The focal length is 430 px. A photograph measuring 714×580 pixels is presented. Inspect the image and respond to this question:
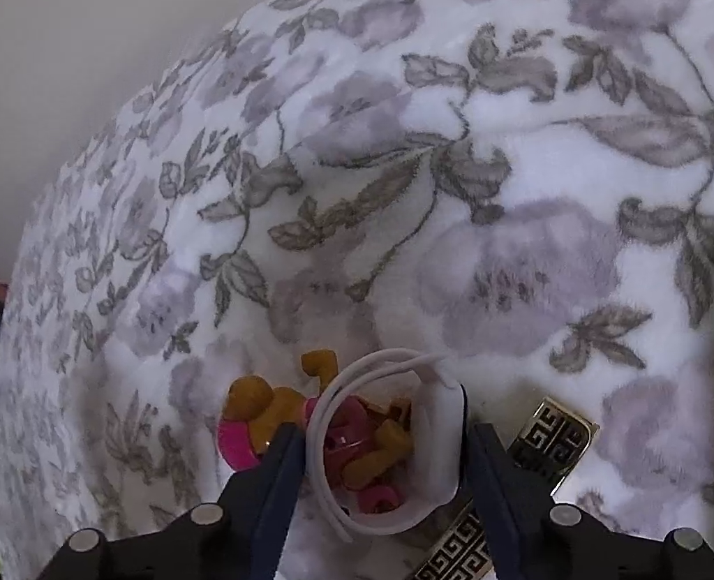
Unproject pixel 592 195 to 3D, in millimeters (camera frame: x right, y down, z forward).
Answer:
(83, -35, 134)

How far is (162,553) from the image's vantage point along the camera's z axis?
0.062 meters

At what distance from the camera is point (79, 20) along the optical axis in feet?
1.082

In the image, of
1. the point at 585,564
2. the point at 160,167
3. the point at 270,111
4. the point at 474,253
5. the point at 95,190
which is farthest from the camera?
the point at 95,190

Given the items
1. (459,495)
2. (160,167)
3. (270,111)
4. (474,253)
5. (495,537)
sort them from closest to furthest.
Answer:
(495,537), (459,495), (474,253), (270,111), (160,167)

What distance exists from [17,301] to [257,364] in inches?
22.20

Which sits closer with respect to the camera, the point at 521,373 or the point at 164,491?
the point at 521,373

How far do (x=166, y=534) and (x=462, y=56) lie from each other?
0.215m

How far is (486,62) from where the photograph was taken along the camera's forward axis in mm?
174

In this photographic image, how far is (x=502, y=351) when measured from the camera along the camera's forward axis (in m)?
0.139

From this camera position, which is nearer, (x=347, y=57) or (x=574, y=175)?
(x=574, y=175)

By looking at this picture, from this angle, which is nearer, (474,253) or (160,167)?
(474,253)

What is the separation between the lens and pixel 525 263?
14.2 centimetres

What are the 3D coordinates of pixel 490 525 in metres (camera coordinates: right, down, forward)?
(0.030, 0.053, 0.084)

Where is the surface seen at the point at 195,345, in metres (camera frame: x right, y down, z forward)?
(-0.089, 0.029, 0.223)

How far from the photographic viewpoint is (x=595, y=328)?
12.4 centimetres

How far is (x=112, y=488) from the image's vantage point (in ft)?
0.795

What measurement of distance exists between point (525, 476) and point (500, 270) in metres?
0.079

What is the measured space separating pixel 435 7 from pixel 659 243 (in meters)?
0.177

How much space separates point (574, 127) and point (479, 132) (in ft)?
0.130

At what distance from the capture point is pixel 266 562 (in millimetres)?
73

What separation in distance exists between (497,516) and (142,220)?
0.316 meters

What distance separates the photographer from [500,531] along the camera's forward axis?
3.00 inches
